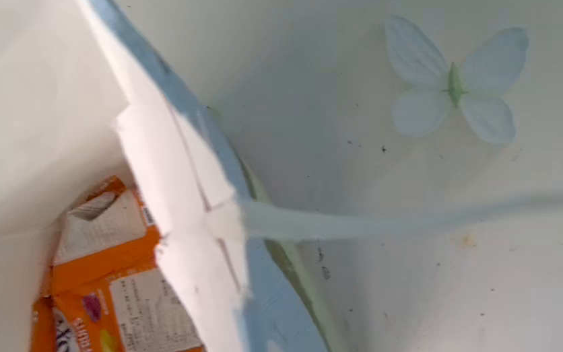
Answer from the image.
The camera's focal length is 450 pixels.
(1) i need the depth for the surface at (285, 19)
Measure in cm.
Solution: 34cm
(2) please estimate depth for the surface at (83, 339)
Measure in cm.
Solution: 27cm
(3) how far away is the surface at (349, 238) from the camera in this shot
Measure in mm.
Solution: 330mm
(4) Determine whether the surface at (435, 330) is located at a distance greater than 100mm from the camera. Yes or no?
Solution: yes
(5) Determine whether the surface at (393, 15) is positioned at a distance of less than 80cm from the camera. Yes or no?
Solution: yes
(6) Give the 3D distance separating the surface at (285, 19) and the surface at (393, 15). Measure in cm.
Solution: 8cm
